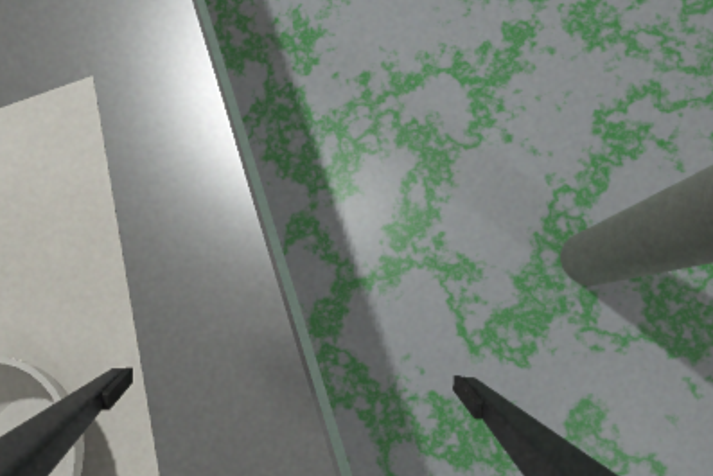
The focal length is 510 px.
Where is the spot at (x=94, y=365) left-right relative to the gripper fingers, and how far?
0.100m left
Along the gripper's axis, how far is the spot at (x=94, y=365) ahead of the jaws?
0.086m
